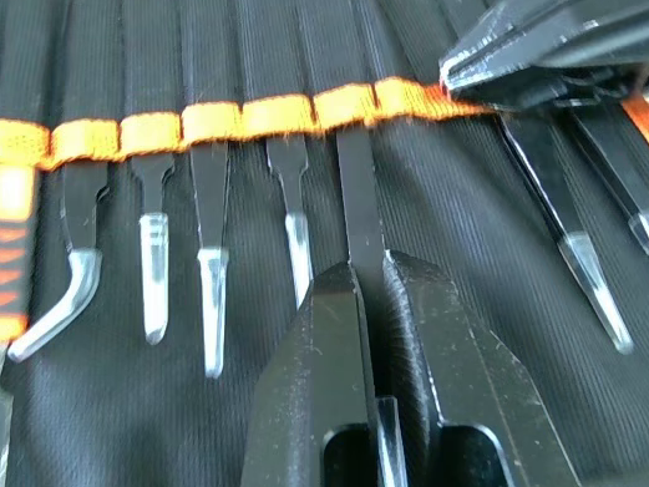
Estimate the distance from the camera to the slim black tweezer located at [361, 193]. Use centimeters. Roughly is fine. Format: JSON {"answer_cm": 11}
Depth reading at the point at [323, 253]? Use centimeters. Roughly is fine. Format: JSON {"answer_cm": 11}
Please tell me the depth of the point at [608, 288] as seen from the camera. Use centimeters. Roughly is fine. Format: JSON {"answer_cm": 11}
